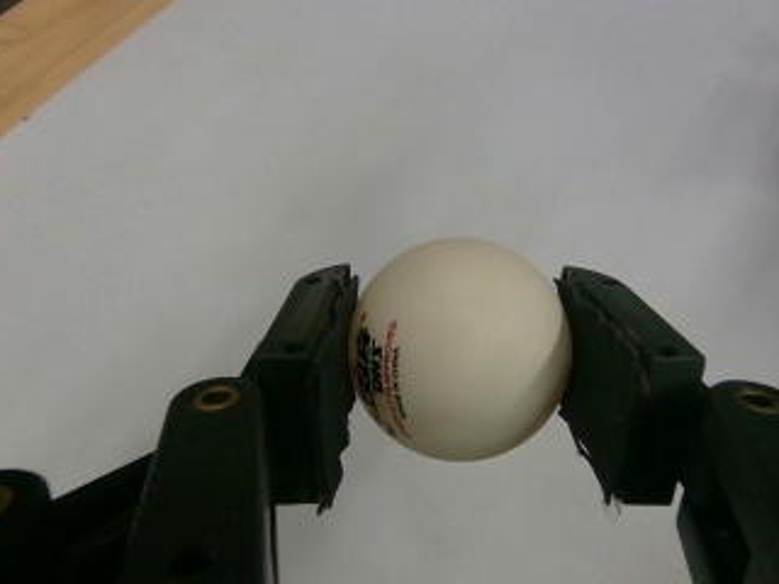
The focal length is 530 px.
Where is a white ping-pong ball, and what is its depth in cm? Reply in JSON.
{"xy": [458, 351], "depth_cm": 7.2}
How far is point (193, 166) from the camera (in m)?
0.275
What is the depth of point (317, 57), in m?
0.303
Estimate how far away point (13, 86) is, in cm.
31.3
